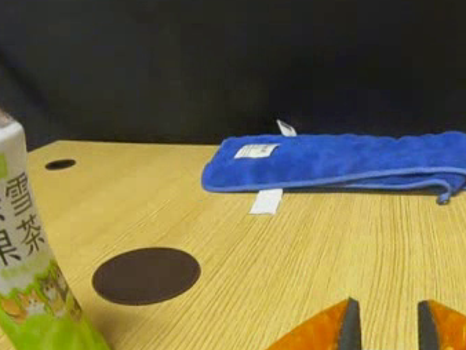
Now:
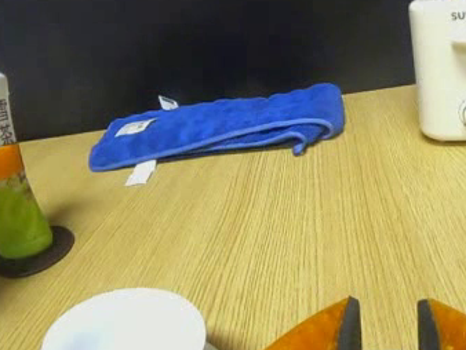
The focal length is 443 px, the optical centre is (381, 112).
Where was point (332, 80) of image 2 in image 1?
[463, 128]
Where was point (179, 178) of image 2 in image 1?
[314, 213]
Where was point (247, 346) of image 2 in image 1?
out of view
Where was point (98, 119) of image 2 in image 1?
[205, 133]
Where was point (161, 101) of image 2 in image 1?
[280, 125]
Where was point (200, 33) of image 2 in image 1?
[335, 61]
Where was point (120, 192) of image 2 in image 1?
[246, 219]
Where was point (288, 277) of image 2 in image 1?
out of view
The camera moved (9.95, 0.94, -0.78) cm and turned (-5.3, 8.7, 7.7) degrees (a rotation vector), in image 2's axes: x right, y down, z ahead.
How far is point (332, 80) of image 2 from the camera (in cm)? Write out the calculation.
Match in image 1: (463, 128)
Lens distortion: too large to triangulate
Estimated depth ≈ 69.6 cm
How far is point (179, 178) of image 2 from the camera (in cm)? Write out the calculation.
Match in image 1: (314, 213)
Lens distortion: too large to triangulate
Estimated depth ≈ 45.2 cm
